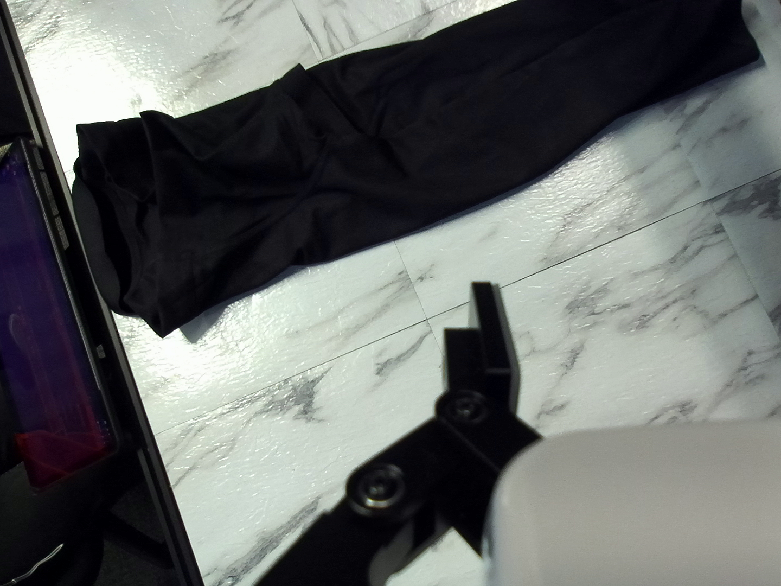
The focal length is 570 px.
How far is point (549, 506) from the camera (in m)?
0.070
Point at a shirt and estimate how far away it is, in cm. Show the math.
Position in the image: (368, 152)
Edge pixels: (86, 240), (757, 50)
Size in pixels = √((757 - 86)² + (240 - 50)²) = 697 px
Physical size ≈ 70.6 cm
Depth = focal length · physical size / size in pixels = 570 · 70.6 / 697 = 57.7 cm
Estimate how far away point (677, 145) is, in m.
0.580
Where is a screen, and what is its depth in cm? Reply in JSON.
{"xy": [32, 293], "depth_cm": 63.9}
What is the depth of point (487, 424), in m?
0.102
